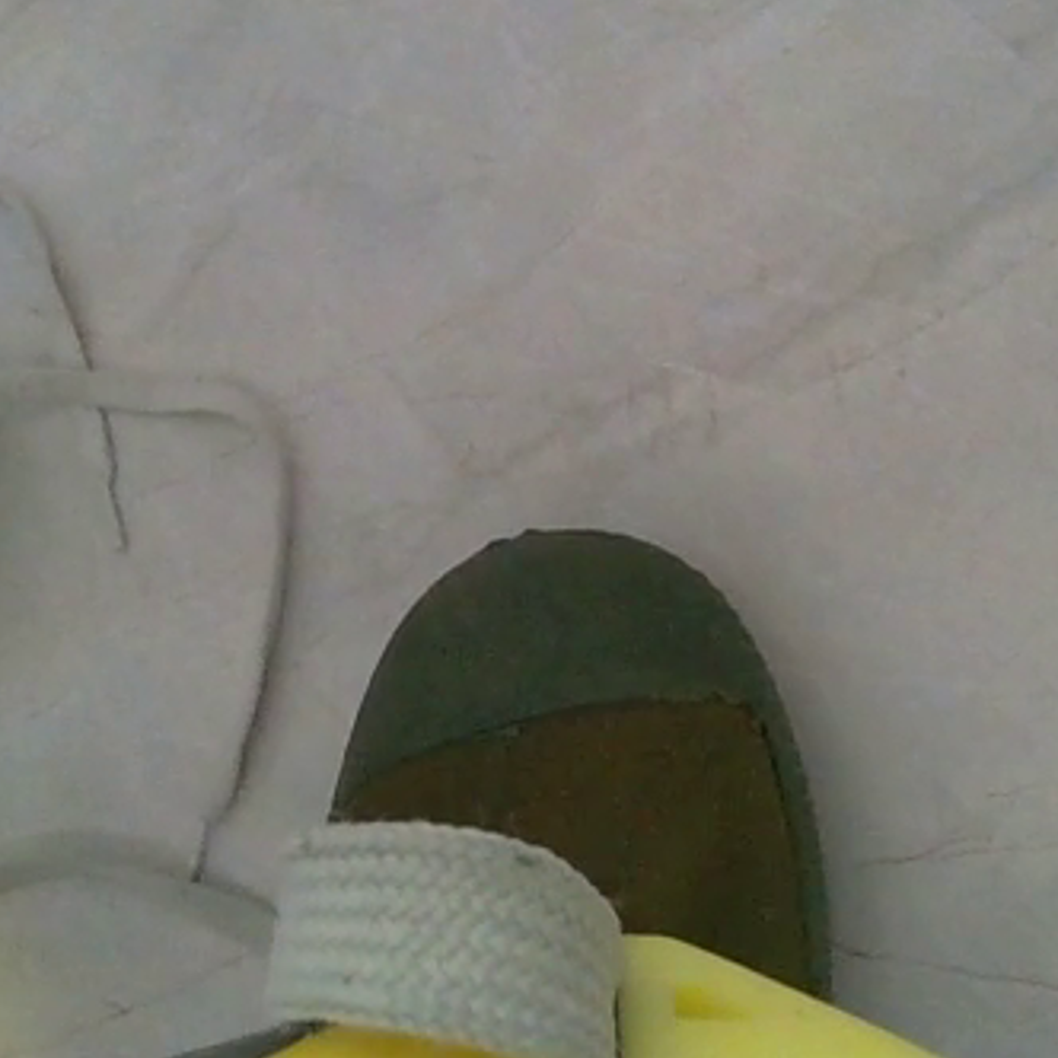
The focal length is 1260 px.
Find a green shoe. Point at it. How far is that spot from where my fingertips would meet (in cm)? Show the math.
Where the fingertips would meet: at (604, 1005), depth ≈ 9.3 cm
Green shoe: at (575, 702), depth ≈ 22.3 cm
Ahead = object depth − fingertip depth = 22.3 − 9.3 = 13.0 cm
Right of the fingertips ≈ -0.3 cm
Down from the fingertips ≈ -0.5 cm
Distance = √(ahead² + right² + down²) = √(13.0² + (-0.3)² + (-0.5)²) = 13.0 cm
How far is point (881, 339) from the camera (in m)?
0.257
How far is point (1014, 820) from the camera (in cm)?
22.7
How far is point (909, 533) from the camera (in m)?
0.246
